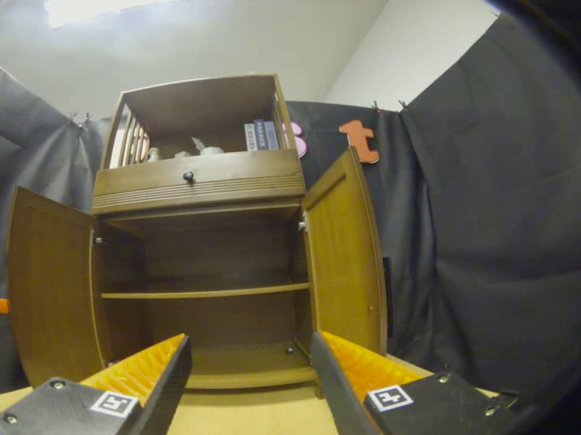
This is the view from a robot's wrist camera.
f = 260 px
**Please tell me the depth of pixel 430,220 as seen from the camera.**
1.121 m

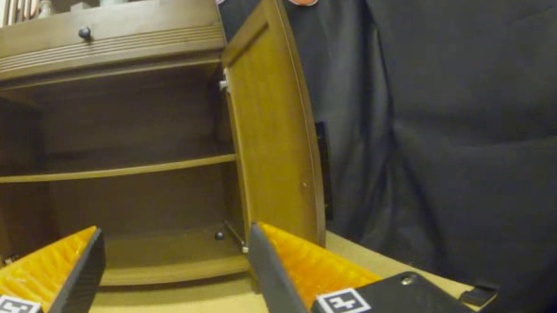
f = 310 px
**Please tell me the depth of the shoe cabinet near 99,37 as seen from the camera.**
0.478 m

